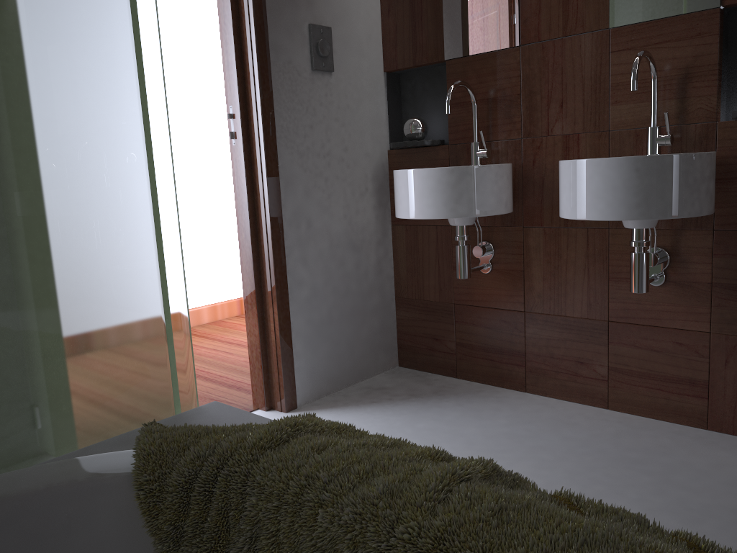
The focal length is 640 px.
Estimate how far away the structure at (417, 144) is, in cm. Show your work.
Edges: (389, 145), (444, 141)
Physical span ≈ 22.5 cm
Span in pixels = √((444 - 389)² + (145 - 141)²) = 55 px
Distance from the camera = focal length × physical span / span in pixels = 640 × 22.5 / 55 = 261.8 cm
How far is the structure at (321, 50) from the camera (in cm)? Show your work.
Edges: (320, 25), (322, 71)
Physical span ≈ 17.2 cm
Span in pixels = √((322 - 320)² + (71 - 25)²) = 46 px
Distance from the camera = focal length × physical span / span in pixels = 640 × 17.2 / 46 = 239.3 cm
